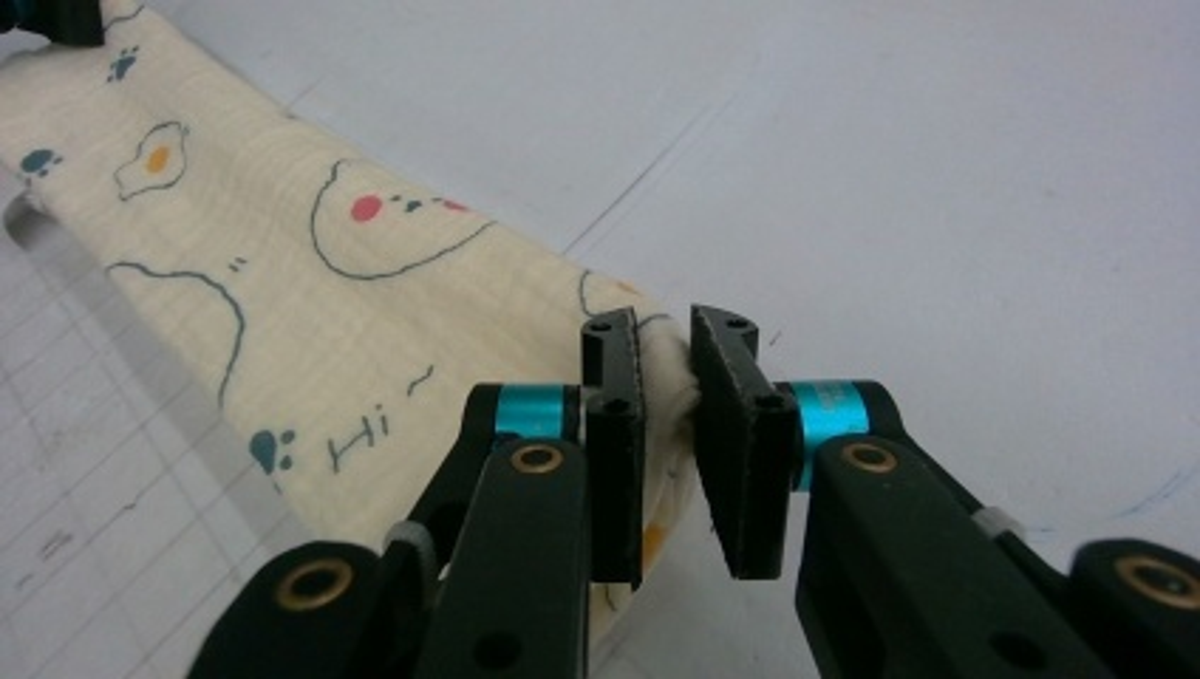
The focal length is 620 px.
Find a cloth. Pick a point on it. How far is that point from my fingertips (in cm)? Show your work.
Where the fingertips would meet: pixel (647, 374), depth ~ 11.2 cm
Cloth: pixel (343, 298), depth ~ 14.4 cm
Ahead = object depth - fingertip depth = 14.4 - 11.2 = 3.2 cm
Right of the fingertips ~ -6.9 cm
Down from the fingertips ~ -1.6 cm
Distance = sqrt(ahead**2 + right**2 + down**2) = sqrt(3.2**2 + (-6.9)**2 + (-1.6)**2) = 7.8 cm
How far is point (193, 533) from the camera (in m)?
0.147
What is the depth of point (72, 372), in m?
0.184
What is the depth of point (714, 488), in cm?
8.8
